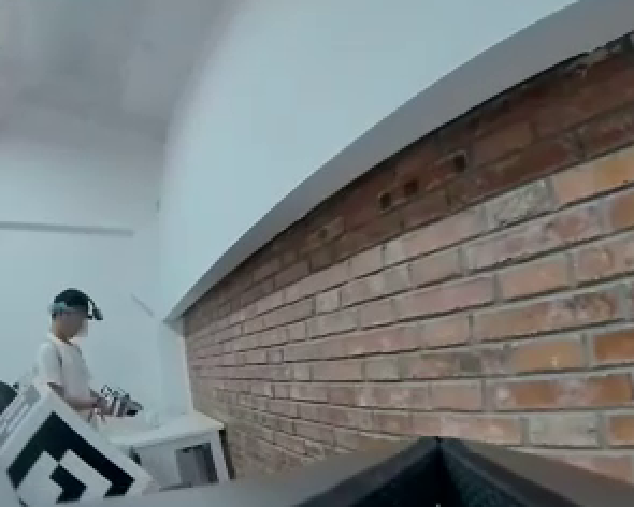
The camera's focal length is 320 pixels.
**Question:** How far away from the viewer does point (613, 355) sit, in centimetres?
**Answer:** ~28.3 centimetres

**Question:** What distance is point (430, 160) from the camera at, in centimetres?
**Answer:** ~59.0 centimetres

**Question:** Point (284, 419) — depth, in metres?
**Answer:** ~1.072 metres

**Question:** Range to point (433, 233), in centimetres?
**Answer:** ~57.3 centimetres

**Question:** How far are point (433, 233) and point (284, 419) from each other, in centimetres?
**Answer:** ~85.3 centimetres

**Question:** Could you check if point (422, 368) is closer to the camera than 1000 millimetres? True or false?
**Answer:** true

